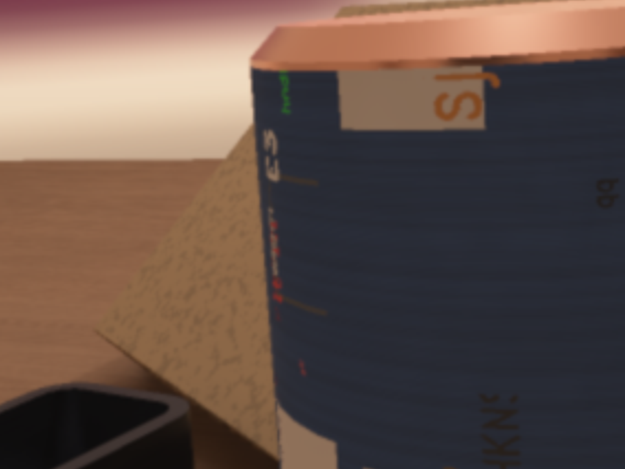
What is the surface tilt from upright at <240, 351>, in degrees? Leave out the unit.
46
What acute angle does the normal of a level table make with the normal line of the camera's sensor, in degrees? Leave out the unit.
79
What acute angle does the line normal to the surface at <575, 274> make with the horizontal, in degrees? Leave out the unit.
0
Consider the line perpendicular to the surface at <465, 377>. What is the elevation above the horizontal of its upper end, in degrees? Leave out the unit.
0
